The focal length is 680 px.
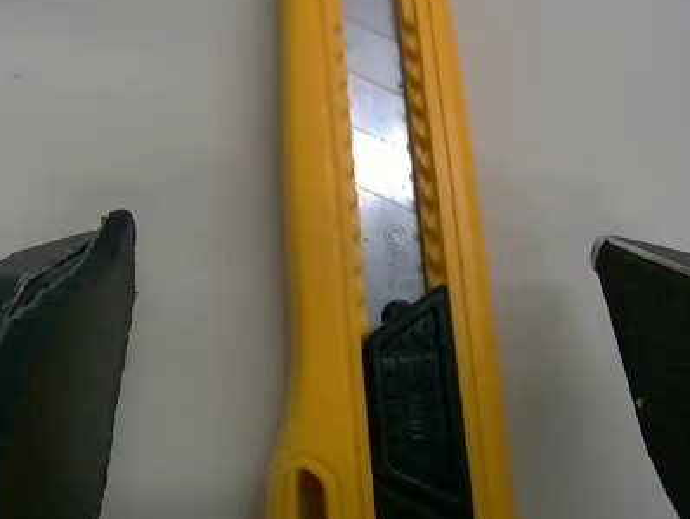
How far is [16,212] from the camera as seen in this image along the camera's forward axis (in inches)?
4.30

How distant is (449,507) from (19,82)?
3.84 inches

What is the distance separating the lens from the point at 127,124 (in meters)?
0.11

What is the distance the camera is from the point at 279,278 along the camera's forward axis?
4.17 inches

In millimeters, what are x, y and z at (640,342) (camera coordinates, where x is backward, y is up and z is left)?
(-88, -11, -38)

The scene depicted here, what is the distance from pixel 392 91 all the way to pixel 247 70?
0.085 ft

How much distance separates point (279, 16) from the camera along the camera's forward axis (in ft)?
0.38

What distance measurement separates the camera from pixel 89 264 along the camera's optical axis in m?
0.08

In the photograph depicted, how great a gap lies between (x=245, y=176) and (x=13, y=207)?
3.9 cm

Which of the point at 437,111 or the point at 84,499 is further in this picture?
the point at 437,111

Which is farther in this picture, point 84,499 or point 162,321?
point 162,321

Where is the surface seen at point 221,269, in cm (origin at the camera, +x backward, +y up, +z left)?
(-10.7, -0.2, 2.0)

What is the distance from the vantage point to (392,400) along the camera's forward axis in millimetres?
94

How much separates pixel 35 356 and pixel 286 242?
47 millimetres

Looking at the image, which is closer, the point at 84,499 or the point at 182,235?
the point at 84,499

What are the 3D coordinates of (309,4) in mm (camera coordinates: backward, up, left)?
(-109, 42, 6)

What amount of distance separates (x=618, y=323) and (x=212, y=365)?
0.06 meters

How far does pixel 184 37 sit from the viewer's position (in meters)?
0.12

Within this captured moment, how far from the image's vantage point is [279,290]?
10.6cm

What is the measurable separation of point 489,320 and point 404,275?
0.53 inches

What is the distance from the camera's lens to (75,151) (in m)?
0.11
